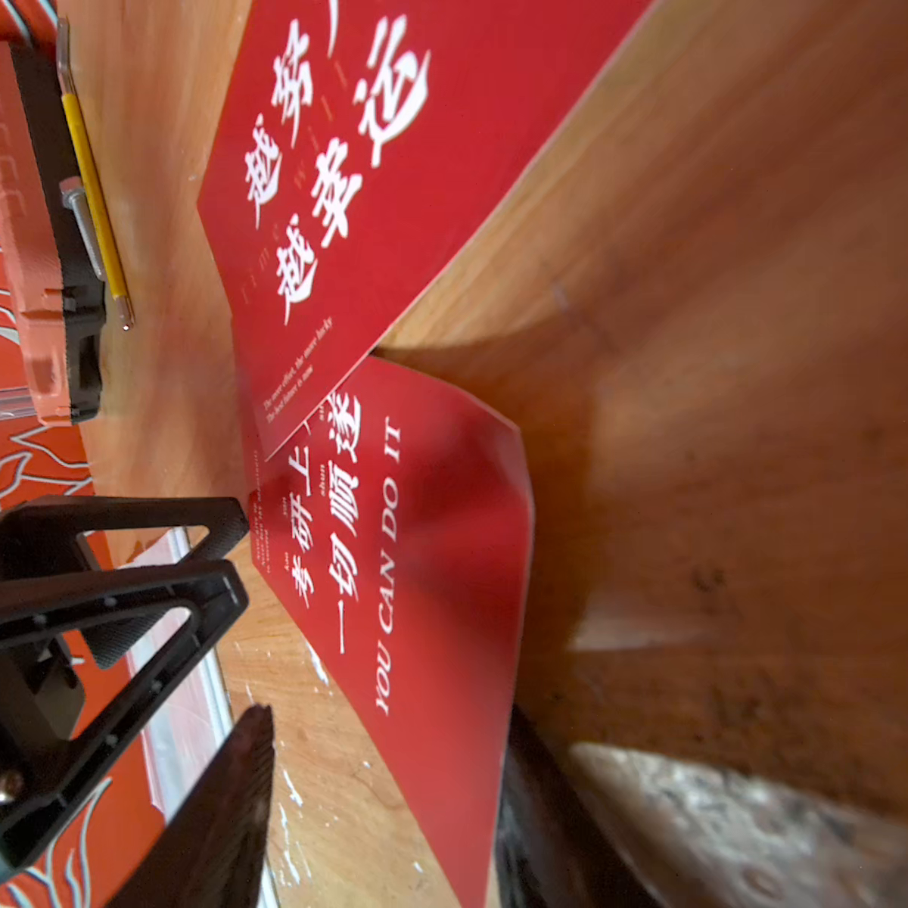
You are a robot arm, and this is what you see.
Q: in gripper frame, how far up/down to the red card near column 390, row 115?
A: 96 mm up
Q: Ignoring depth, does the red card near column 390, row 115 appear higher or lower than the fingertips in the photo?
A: Higher
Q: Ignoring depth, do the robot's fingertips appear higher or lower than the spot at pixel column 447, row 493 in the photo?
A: Lower
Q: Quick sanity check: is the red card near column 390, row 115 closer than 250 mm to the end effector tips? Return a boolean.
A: True
